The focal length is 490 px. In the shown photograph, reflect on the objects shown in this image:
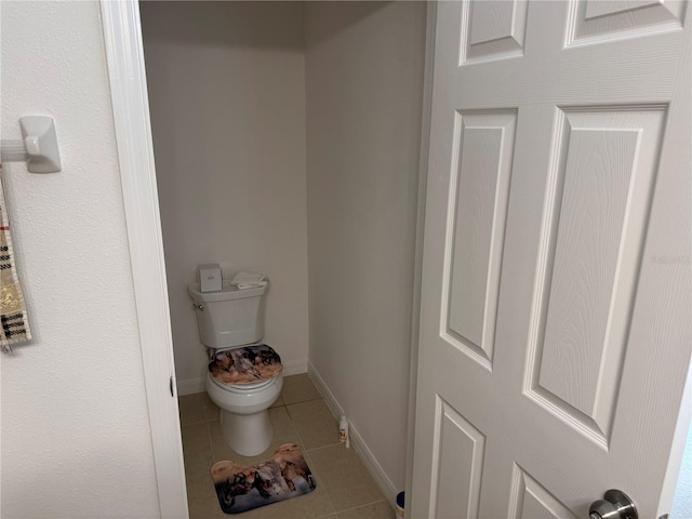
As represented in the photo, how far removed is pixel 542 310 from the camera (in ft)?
3.23

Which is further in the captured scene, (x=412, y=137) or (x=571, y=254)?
(x=412, y=137)

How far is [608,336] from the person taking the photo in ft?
2.80

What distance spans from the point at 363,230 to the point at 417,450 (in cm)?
91

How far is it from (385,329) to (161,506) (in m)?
1.03

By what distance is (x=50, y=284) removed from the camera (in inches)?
37.3

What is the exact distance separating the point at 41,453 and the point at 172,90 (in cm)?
189

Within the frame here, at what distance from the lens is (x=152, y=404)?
1.08m

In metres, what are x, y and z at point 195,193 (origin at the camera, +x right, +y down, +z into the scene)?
(-0.79, -0.35, 2.56)

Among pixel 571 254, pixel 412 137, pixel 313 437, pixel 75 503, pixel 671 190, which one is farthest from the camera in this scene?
pixel 313 437

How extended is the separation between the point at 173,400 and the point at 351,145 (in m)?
1.37

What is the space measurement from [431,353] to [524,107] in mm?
714

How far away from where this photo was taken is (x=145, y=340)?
3.39 ft

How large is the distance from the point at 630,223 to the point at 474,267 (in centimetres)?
41

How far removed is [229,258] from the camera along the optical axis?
2.71 meters

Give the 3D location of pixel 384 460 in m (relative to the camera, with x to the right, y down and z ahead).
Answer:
(0.16, 0.85, 2.06)

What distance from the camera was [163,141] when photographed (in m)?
2.45

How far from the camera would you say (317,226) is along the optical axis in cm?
266

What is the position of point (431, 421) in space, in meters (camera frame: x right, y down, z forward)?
(0.26, 0.48, 1.44)

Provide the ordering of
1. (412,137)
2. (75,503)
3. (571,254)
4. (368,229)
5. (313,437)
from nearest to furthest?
(571,254), (75,503), (412,137), (368,229), (313,437)

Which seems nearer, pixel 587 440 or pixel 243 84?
pixel 587 440

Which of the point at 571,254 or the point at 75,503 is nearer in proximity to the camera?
the point at 571,254

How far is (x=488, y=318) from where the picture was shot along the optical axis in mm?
1140
